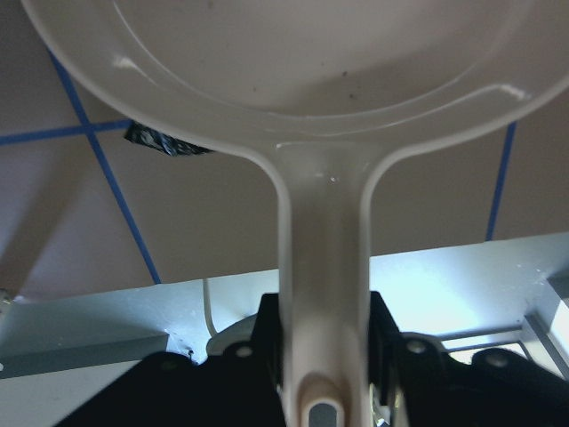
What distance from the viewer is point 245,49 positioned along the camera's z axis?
18.8 cm

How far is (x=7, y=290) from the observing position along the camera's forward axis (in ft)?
1.898

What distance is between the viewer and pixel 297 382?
137 millimetres

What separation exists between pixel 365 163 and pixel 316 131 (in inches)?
1.80

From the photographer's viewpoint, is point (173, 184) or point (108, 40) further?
point (173, 184)

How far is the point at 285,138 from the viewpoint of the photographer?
6.45 inches

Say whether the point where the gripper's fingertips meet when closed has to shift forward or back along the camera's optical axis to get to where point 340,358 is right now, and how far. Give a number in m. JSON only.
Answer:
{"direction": "back", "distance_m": 0.023}

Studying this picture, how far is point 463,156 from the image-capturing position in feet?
1.672

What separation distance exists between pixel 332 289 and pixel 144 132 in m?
0.300

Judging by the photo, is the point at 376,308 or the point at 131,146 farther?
the point at 131,146

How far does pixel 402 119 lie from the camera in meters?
0.185

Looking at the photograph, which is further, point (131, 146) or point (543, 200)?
point (543, 200)

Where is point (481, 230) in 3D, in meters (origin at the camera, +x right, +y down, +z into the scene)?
(0.267, 0.026, 0.584)

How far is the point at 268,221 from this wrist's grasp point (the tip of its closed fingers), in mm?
387

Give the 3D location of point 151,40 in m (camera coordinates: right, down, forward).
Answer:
(-0.063, -0.077, 0.186)

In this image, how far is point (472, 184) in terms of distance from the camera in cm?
53.6

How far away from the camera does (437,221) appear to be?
56.8 cm

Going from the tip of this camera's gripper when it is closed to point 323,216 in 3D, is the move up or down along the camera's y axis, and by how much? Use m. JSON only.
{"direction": "up", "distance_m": 0.037}

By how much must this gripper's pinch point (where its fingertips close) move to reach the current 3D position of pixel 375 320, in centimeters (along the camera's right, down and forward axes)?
(1.5, -0.5, -2.8)

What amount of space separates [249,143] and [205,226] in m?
0.402

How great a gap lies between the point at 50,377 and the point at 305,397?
191.1 centimetres

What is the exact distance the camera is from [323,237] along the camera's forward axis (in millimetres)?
141

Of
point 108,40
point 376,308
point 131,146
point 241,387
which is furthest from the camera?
point 131,146

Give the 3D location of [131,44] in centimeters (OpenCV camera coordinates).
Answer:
(-7.1, -7.4, 18.3)

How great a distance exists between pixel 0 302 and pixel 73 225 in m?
0.173

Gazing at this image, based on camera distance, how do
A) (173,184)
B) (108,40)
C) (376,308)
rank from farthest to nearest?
(173,184), (108,40), (376,308)

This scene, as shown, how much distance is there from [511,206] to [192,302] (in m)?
1.338
